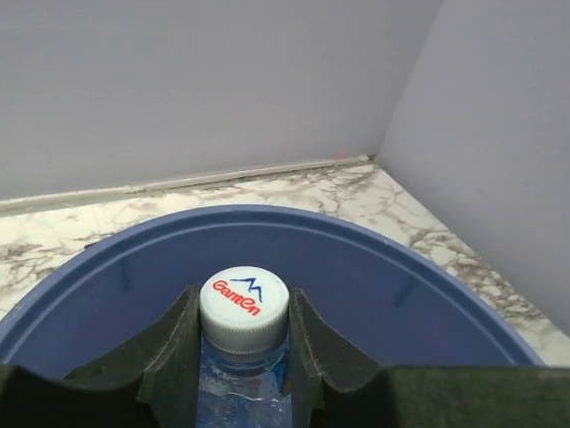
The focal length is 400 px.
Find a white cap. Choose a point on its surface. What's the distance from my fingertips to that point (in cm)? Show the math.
Where the fingertips would meet: at (247, 298), depth ≈ 14.9 cm
White cap: at (245, 298), depth ≈ 13.3 cm
Forward = object depth − fingertip depth = 13.3 − 14.9 = -1.6 cm
Right of the fingertips ≈ 0.0 cm
Down from the fingertips ≈ -0.2 cm
Total distance = √(forward² + right² + down²) = √((-1.6)² + 0.0² + (-0.2)²) = 1.6 cm
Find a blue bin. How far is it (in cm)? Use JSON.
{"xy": [395, 304], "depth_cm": 23.9}
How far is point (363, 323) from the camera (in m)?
0.254
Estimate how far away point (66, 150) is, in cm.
58.1
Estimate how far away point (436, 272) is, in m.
0.219
